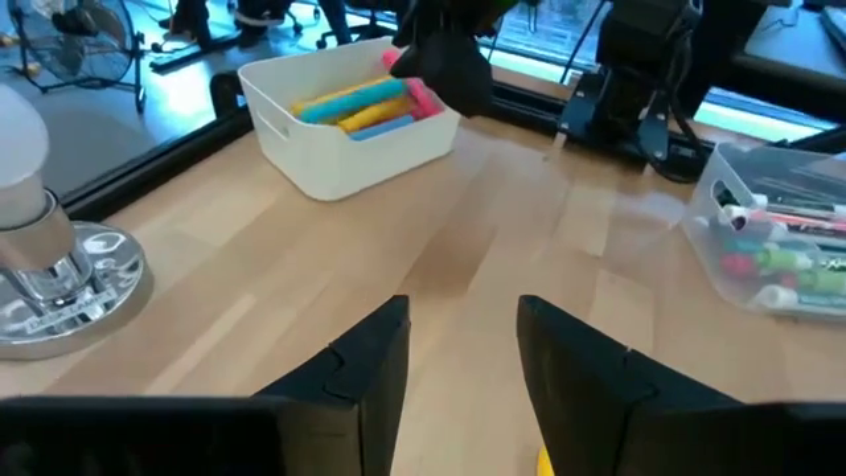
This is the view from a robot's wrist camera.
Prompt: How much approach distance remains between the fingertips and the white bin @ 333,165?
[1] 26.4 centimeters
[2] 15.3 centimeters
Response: 1

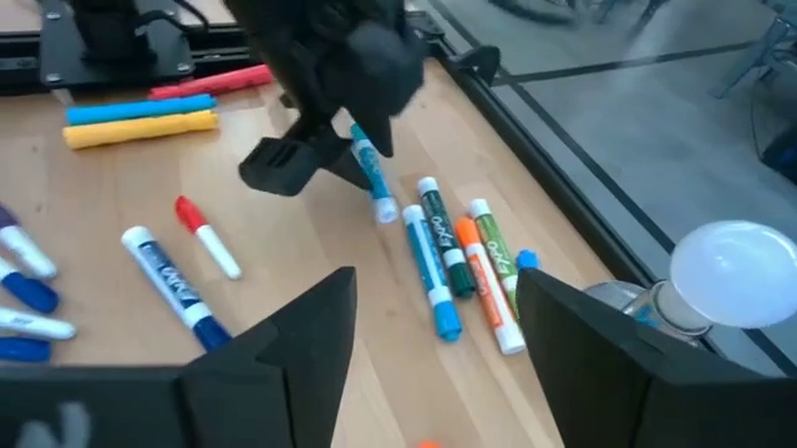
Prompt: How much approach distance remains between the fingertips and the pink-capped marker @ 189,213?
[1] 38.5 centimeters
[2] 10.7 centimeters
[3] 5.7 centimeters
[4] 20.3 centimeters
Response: 4

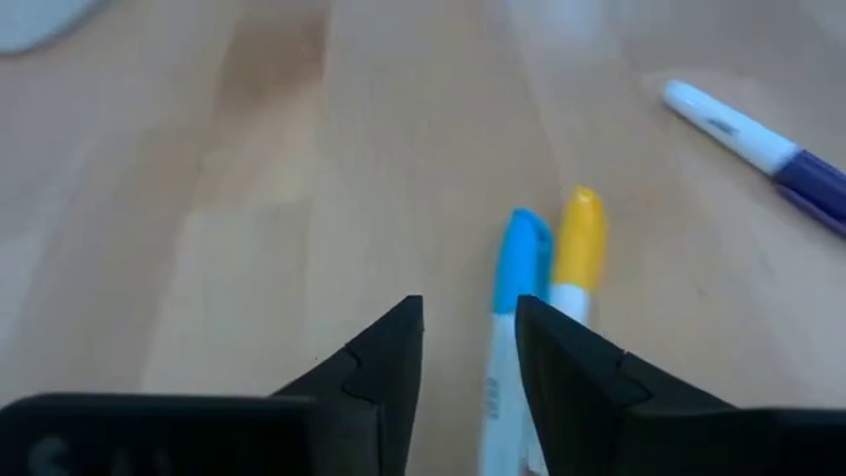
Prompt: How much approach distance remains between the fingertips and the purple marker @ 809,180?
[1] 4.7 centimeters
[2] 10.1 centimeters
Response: 1

